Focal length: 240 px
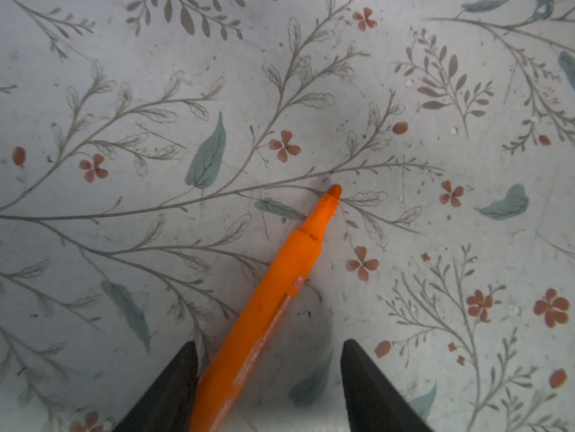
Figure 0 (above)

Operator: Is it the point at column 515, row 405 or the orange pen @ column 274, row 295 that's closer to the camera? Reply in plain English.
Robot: The orange pen @ column 274, row 295 is closer to the camera.
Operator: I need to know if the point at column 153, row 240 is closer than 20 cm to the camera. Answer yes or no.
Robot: yes
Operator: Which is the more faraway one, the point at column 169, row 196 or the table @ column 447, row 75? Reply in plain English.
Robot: The table @ column 447, row 75, it's more distant.
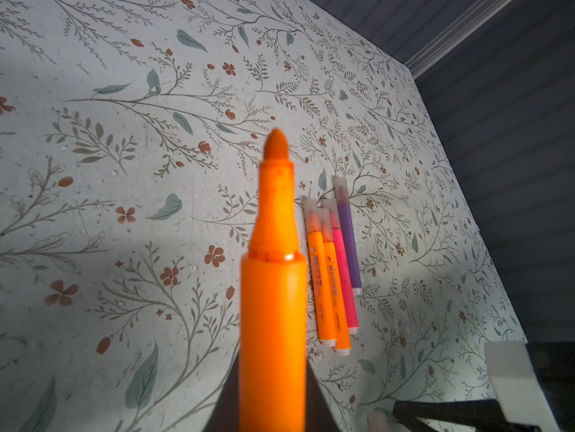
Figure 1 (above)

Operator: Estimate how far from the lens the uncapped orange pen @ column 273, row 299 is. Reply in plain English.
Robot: Maybe 4.9 cm.
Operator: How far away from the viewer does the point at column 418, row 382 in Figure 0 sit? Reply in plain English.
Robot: The point at column 418, row 382 in Figure 0 sits about 11.2 cm away.
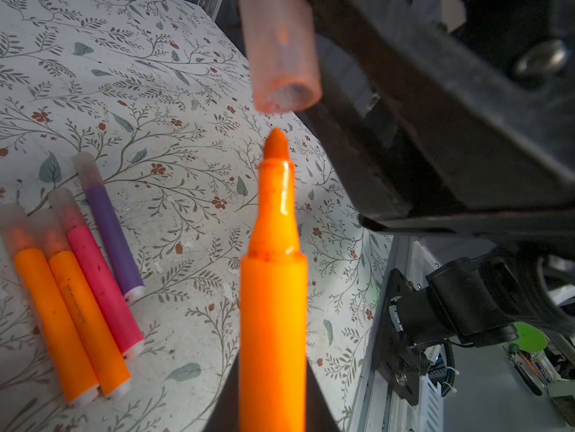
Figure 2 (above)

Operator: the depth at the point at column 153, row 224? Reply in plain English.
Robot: It's roughly 22.2 cm from the lens.
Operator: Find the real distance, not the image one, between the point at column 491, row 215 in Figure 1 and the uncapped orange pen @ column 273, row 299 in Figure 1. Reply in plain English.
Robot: approx 76.4 cm
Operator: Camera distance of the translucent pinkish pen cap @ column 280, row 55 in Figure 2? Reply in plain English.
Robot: 5.0 cm, roughly.
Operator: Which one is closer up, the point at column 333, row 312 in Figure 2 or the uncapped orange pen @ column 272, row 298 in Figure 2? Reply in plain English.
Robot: Pretty sure it's the uncapped orange pen @ column 272, row 298 in Figure 2.
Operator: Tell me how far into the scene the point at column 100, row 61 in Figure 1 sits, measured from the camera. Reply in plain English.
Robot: That's 18.1 cm.
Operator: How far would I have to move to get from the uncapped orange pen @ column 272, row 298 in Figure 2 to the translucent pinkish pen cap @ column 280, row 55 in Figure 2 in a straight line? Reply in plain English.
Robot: ~4.7 cm
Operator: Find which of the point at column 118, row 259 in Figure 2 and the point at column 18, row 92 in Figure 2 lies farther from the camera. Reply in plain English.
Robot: The point at column 18, row 92 in Figure 2 lies farther out.
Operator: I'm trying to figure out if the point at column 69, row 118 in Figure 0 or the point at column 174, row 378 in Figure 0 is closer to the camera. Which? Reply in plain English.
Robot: The closer one is the point at column 174, row 378 in Figure 0.
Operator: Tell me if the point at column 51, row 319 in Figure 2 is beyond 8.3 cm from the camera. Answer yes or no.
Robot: yes
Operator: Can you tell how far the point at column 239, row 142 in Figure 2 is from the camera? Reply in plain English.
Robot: Estimated at 38.2 cm.
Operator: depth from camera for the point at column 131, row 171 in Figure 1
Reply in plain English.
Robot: It's roughly 16.9 cm from the lens.
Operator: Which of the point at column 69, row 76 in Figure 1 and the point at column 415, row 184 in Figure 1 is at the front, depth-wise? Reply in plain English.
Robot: The point at column 69, row 76 in Figure 1 is in front.
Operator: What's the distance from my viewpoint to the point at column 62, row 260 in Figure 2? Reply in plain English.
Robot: Approximately 15.4 cm.
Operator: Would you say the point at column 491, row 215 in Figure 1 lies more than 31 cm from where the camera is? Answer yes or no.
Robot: yes
